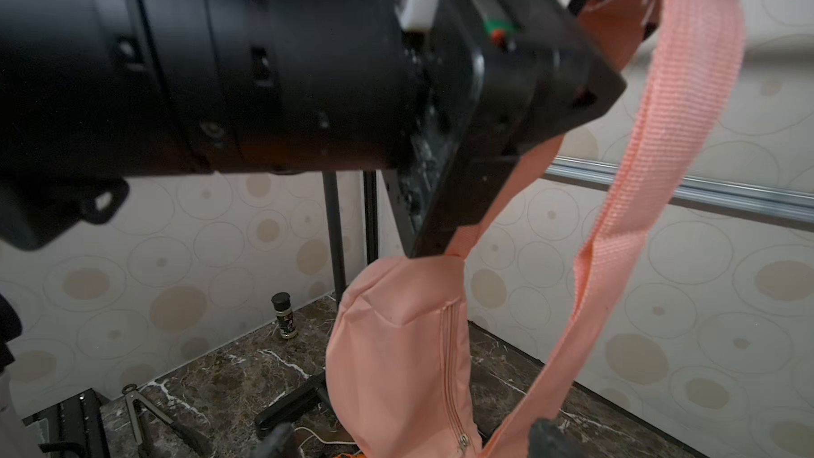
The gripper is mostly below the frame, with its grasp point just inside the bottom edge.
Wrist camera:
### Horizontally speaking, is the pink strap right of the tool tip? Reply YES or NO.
YES

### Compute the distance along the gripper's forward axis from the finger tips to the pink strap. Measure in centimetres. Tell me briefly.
3.7 centimetres more.

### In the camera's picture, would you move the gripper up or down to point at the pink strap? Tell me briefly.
Needs to go up.

